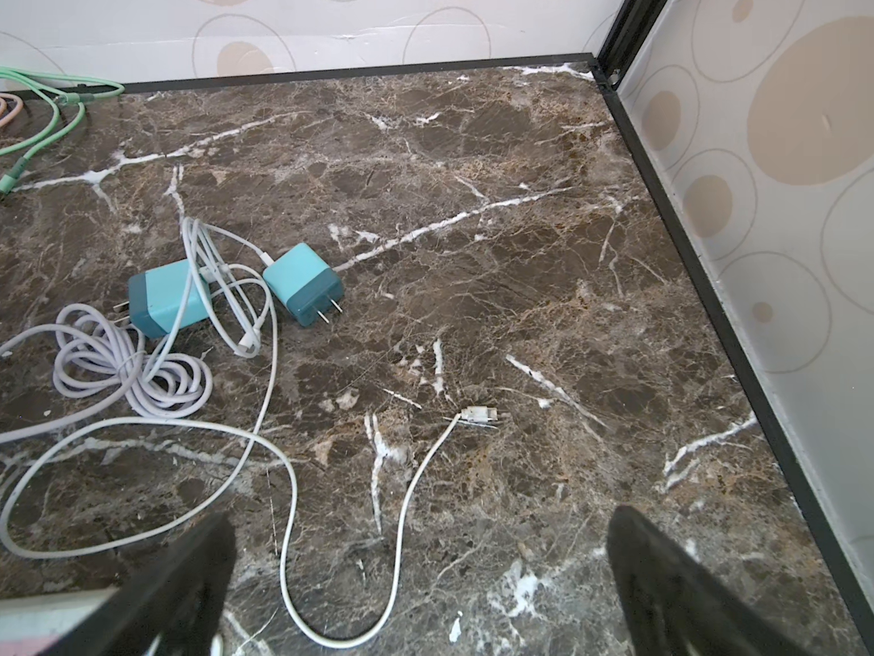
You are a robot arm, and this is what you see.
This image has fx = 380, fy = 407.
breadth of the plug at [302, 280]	51 mm
